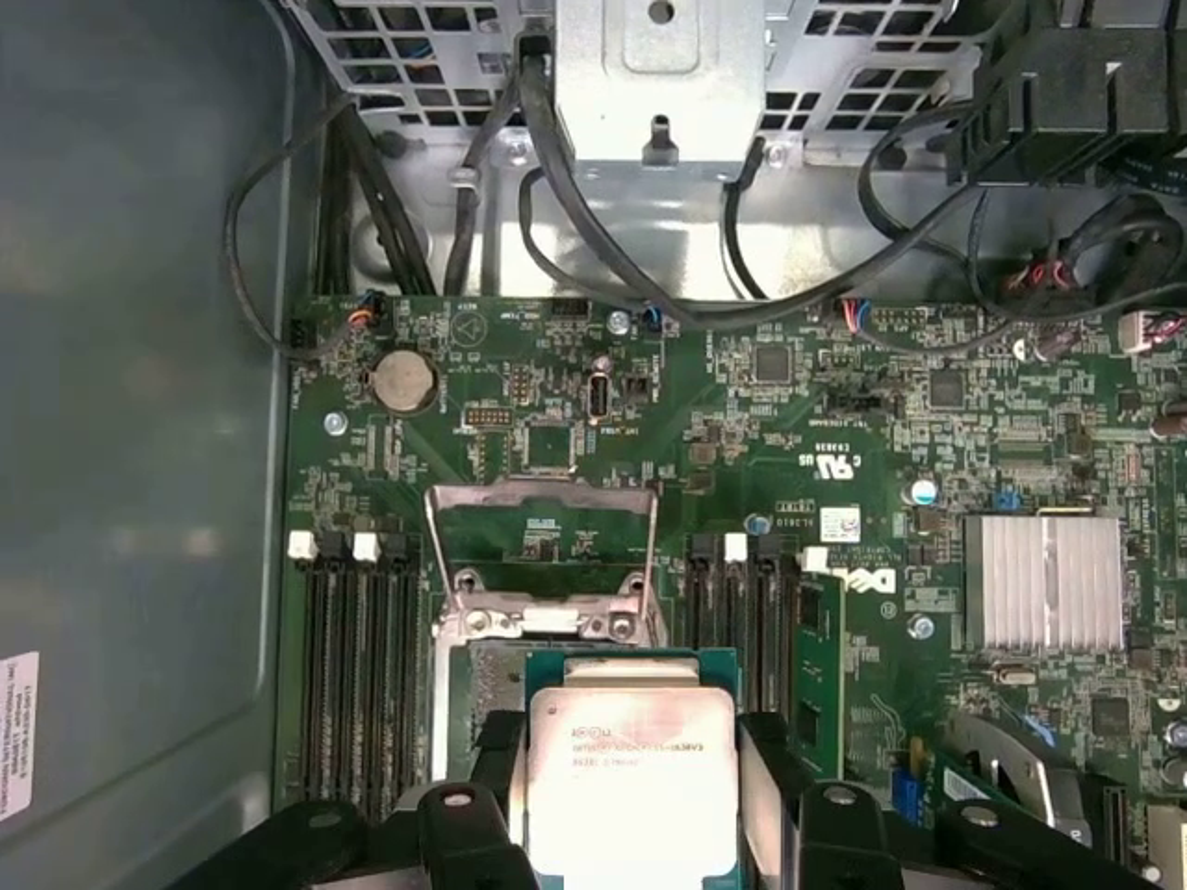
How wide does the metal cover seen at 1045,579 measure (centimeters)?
approx. 4.6 cm
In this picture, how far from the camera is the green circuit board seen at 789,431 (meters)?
approx. 0.244 m
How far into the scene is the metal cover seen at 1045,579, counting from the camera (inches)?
approx. 9.0 in
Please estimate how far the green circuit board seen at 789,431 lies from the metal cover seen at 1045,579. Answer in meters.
approx. 0.091 m
